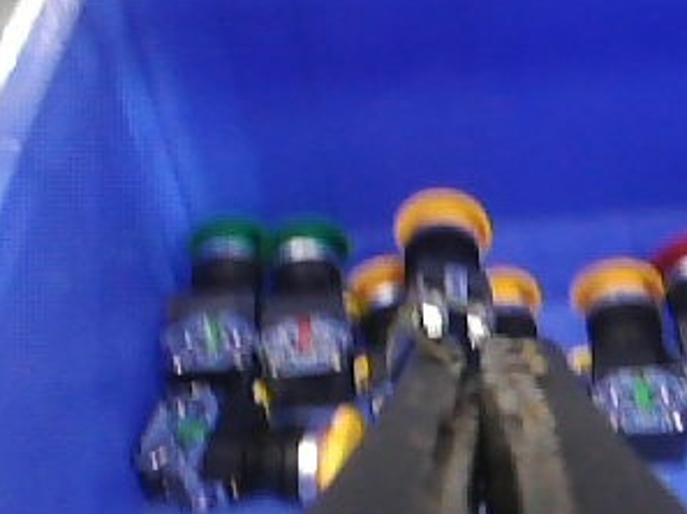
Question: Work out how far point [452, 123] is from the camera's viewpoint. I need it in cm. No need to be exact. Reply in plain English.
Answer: Point [452, 123] appears at a camera distance of 47 centimetres.

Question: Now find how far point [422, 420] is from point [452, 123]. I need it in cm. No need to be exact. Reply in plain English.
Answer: Measured in 3D, the distance from point [452, 123] to point [422, 420] is 37 centimetres.

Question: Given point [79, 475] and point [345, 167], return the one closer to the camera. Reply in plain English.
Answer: Out of point [79, 475] and point [345, 167], closest to the camera is point [79, 475].

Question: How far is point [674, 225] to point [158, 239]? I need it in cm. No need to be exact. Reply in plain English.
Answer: The segment joining point [674, 225] and point [158, 239] has a length of 23 centimetres.

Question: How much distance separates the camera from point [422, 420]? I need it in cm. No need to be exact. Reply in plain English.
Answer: In camera coordinates, point [422, 420] has a depth of 11 centimetres.

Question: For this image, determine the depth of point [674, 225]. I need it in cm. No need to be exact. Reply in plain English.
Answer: The estimated depth of point [674, 225] from the camera is 50 centimetres.

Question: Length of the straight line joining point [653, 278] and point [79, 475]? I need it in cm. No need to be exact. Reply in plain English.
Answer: The direct distance between point [653, 278] and point [79, 475] works out to 23 centimetres.

